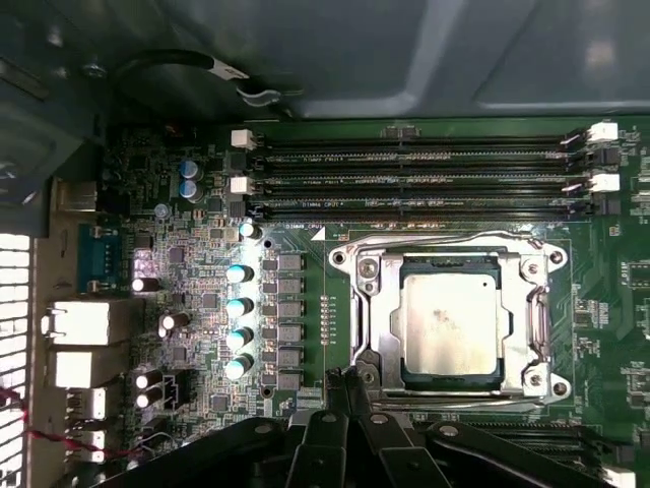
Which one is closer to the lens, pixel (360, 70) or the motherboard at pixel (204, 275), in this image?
pixel (360, 70)

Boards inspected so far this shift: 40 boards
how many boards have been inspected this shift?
40 boards

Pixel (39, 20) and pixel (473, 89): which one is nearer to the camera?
pixel (39, 20)

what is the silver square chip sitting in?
A metal-framed CPU socket

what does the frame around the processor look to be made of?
Shiny metal

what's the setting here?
The inside of an open computer case with a circuit board installed.

